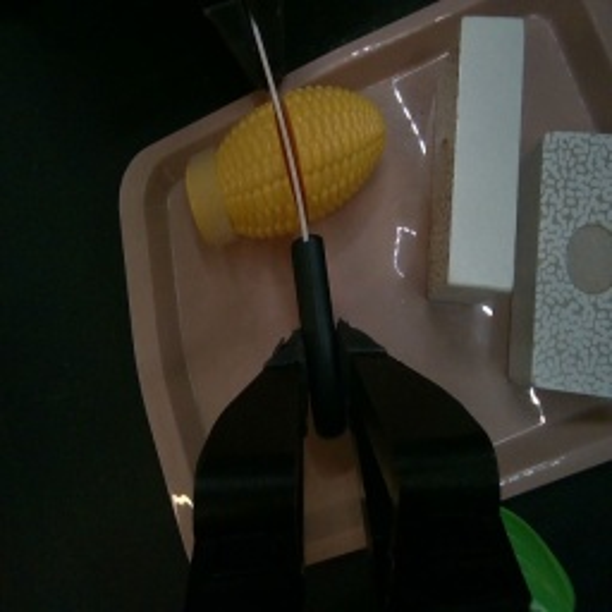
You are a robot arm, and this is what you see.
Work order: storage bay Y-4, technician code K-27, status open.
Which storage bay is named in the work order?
Y-4

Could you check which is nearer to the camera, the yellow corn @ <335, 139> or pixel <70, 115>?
the yellow corn @ <335, 139>

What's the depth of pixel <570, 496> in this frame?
5.4 inches

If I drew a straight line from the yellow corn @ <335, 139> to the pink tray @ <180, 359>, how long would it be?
3.6 inches

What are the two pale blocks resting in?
A pinkish tray

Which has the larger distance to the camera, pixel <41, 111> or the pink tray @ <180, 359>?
pixel <41, 111>

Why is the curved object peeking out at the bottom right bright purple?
It isn't purple; it's green.

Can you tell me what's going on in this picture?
A black gripper holds a knife-like tool by its black handle above a pinkish tray containing a yellow toy corn and two pale blocks, with part of something green at the lower edge.

